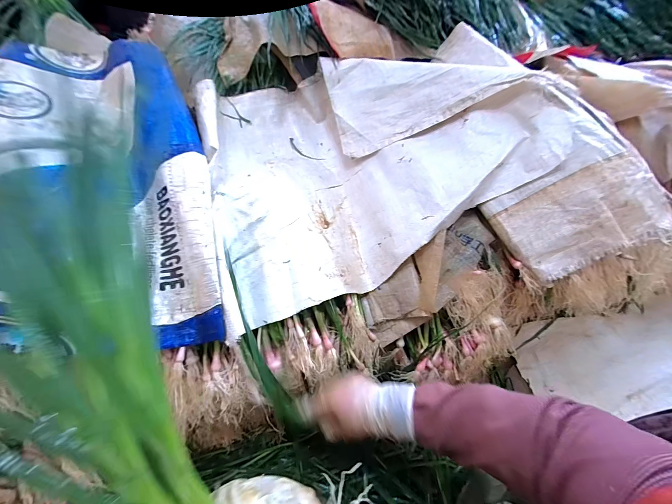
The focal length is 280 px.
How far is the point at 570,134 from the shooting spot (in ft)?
1.398

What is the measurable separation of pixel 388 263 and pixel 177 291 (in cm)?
34.6

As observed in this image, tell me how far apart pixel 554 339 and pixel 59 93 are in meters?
1.093

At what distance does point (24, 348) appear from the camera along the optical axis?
0.350 meters

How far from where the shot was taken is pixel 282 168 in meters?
0.619

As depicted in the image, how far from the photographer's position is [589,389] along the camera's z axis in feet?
2.026

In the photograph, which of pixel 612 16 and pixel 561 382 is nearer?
pixel 561 382

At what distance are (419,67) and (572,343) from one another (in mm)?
698

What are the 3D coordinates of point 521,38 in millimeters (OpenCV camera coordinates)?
(467, -538, 718)

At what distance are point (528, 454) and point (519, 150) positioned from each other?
426mm

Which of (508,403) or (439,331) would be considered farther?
(439,331)

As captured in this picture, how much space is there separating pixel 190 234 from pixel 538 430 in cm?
47.1

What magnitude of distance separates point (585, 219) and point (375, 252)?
322 mm

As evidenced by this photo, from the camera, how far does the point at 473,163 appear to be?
47.6 cm

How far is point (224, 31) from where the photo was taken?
77.1 centimetres

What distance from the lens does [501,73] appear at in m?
0.475

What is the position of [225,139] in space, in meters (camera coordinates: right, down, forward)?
(-0.241, -0.244, 0.619)

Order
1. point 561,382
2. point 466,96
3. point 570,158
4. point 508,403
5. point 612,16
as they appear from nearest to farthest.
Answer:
point 508,403 < point 570,158 < point 466,96 < point 561,382 < point 612,16

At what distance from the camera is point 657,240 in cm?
40.0

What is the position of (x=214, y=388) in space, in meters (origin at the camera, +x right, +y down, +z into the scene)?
(-0.170, 0.190, 0.398)

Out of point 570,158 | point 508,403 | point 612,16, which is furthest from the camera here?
point 612,16

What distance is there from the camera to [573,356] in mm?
650

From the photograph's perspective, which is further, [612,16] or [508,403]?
[612,16]
